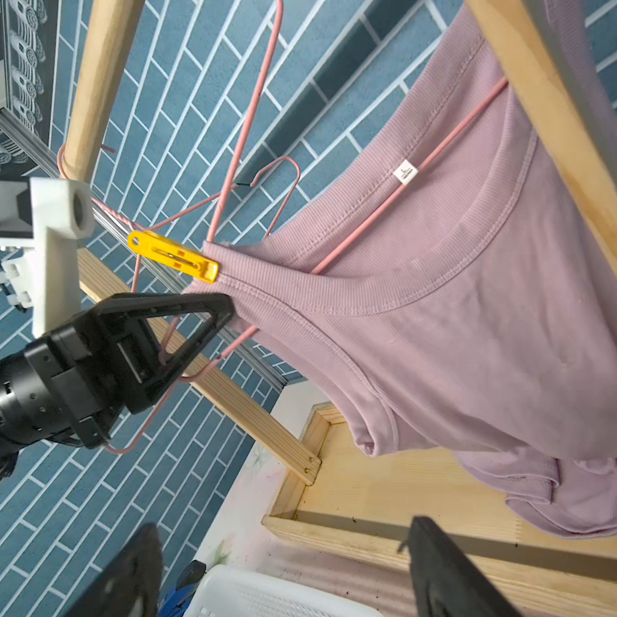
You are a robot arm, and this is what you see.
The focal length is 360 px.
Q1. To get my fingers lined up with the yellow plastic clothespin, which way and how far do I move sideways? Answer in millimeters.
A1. left by 51

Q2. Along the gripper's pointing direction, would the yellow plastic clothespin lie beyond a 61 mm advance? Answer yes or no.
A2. Yes

